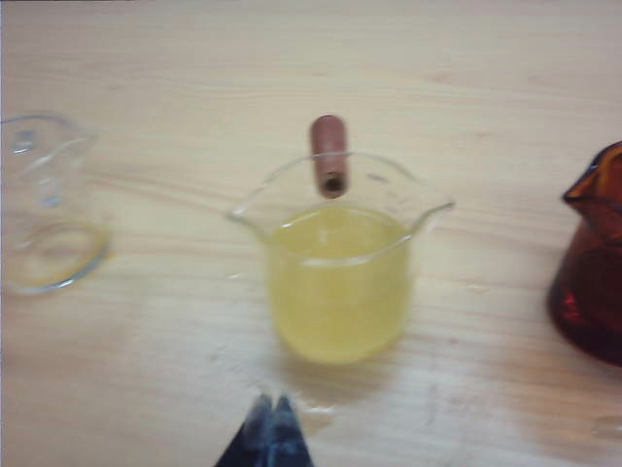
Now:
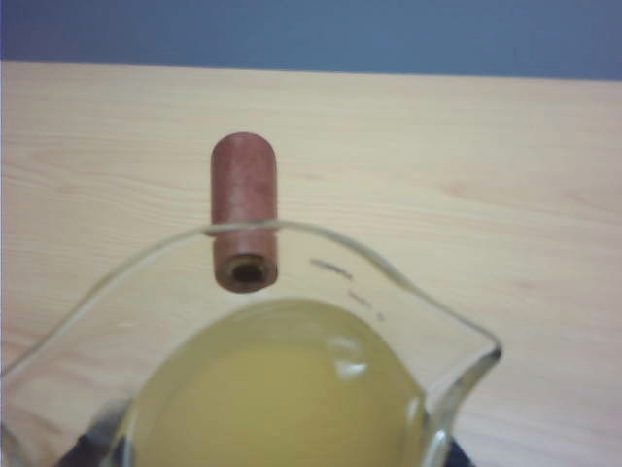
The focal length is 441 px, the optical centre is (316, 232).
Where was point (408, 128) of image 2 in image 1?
[399, 38]
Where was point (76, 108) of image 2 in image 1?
[109, 33]
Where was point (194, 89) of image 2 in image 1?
[211, 15]
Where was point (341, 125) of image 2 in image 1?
[341, 38]
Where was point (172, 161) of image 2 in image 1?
[197, 68]
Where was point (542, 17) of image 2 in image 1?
out of view
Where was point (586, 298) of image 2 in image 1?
[528, 142]
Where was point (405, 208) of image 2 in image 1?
[392, 93]
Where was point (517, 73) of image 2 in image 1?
out of view
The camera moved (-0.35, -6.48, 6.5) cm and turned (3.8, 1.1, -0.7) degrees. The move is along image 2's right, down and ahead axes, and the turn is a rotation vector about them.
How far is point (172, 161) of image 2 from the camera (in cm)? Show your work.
Match in image 1: (197, 68)
Lens distortion: small
Without the rotation = (197, 68) rotated by (-3.8, -1.1, 0.7) degrees = (192, 98)
Disparity in y = 98 − 161 = -63 px
Pixels from centre = 98 − 232 = -134 px
Depth = (focal length × move down − pixels from centre × move ahead) / disparity = (441 × (-6.48) − (-134) × 6.5) / (-63) = (-2857.68 − (-871)) / (-63) = -1986.68 / (-63) = 31.5 cm
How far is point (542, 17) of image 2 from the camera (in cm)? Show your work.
Match in image 1: out of view, so can't triangulate
Depth ≈ 37.8 cm
